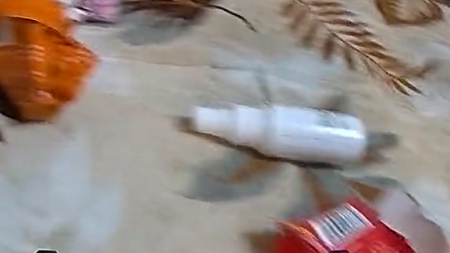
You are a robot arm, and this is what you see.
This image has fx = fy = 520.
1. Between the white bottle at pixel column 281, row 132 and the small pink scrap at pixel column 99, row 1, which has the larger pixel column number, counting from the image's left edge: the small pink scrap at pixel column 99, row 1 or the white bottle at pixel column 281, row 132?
The white bottle
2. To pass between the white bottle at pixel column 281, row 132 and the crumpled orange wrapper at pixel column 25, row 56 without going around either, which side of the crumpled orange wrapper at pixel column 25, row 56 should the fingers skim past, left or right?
Right
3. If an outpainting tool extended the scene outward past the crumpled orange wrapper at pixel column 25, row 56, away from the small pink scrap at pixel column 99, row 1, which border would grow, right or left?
Left
